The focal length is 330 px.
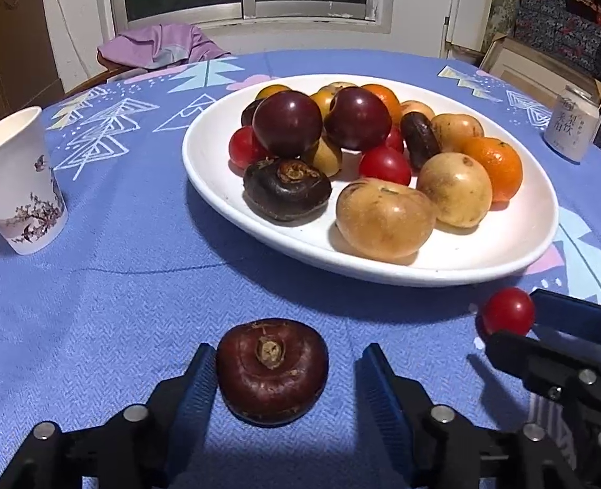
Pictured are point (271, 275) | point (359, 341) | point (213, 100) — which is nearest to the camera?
point (359, 341)

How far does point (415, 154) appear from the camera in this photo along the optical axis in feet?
0.66

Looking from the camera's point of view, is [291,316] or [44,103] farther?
[44,103]

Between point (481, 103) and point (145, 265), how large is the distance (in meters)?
0.47

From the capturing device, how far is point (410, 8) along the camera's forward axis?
3.542 ft

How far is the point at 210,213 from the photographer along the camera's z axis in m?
0.19

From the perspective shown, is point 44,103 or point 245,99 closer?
point 245,99

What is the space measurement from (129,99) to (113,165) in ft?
0.60

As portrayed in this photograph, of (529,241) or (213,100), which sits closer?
(529,241)

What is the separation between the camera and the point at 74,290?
146mm

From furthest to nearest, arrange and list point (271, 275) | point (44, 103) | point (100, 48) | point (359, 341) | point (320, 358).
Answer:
point (44, 103) > point (100, 48) > point (271, 275) > point (359, 341) > point (320, 358)

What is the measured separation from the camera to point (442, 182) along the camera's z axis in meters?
0.16

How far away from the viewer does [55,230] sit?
17.5 cm

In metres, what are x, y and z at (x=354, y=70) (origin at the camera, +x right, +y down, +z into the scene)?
(0.079, -0.251, 0.415)

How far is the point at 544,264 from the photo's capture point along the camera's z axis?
17.0 centimetres

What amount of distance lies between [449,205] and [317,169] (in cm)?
7.4

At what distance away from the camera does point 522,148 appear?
21.1 centimetres

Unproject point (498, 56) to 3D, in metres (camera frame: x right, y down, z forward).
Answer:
(0.913, -0.884, 1.105)

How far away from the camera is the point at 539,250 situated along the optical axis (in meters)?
0.13

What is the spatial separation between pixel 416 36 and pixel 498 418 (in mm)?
1545

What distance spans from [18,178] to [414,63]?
579 mm

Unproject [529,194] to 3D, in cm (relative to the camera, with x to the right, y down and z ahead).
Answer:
(16.3, -3.9, 18.7)

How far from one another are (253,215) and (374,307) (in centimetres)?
7.7
